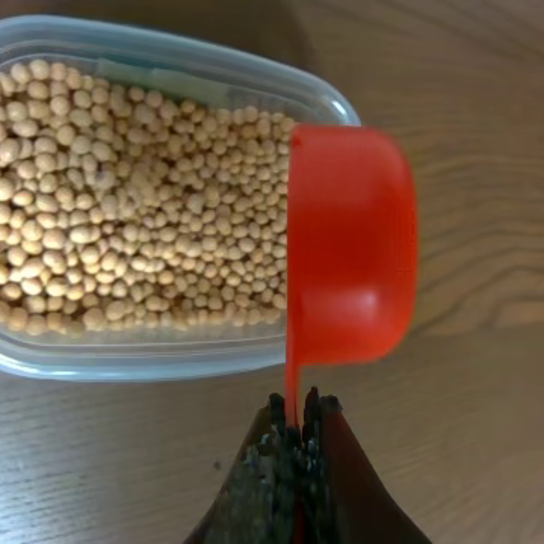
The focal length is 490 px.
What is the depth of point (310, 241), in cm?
9.5
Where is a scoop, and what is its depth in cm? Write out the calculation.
Pixel: (351, 176)
Opposite edges: (288, 274), (417, 275)
Size in pixels = sqrt((417 - 288)^2 + (275 - 274)^2) = 129 px
True size ≈ 2.7 cm
Depth = focal length * true size / size in pixels = 490 * 2.7 / 129 = 10.3 cm
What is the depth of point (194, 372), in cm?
18.5
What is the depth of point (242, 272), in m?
0.211
